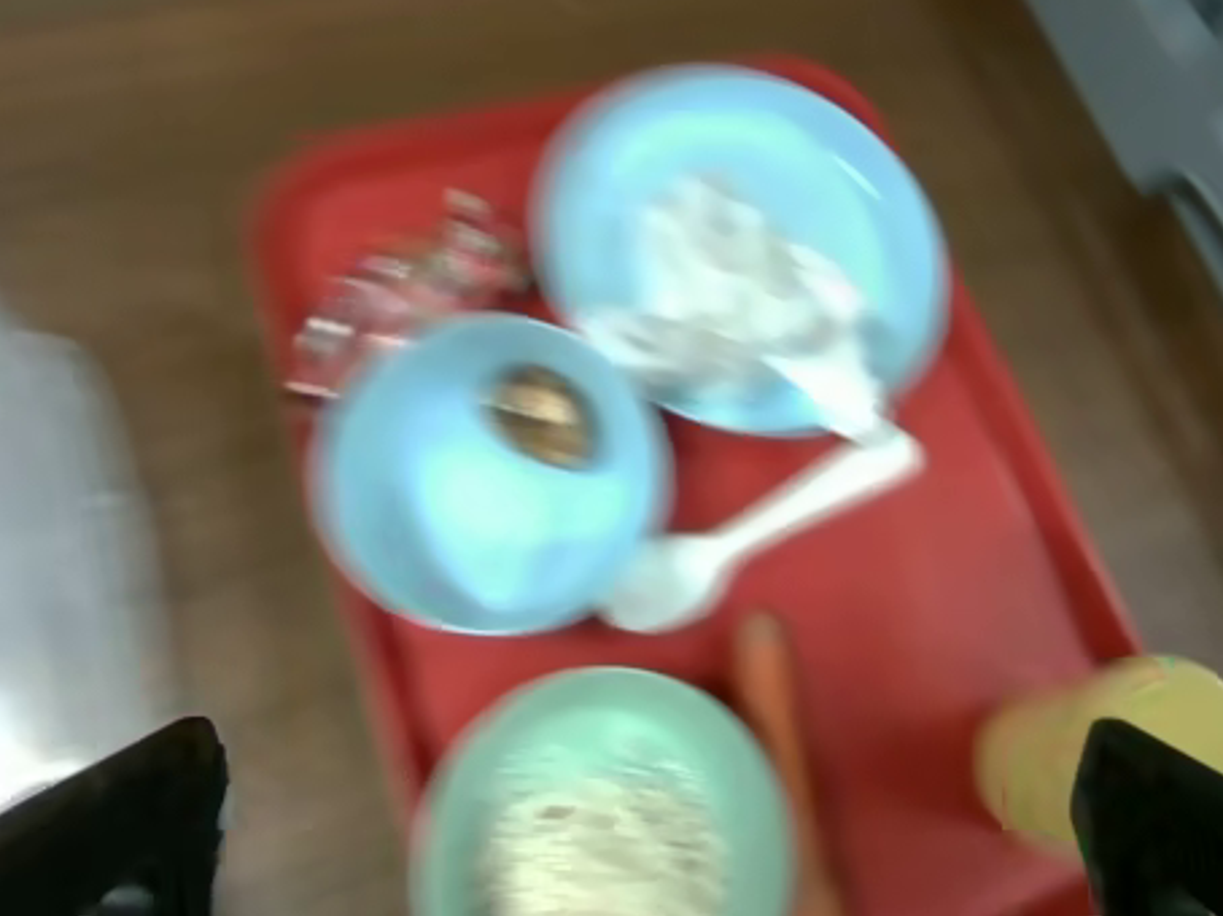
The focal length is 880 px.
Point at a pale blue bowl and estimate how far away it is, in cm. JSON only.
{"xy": [486, 537], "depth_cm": 34.7}
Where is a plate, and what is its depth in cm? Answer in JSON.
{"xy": [599, 720], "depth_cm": 31.9}
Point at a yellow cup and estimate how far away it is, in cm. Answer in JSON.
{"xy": [1170, 696], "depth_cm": 28.6}
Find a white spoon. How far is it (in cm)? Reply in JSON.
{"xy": [672, 585], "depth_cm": 34.6}
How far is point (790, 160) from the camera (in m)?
0.420
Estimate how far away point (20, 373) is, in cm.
33.7
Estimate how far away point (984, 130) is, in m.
0.464
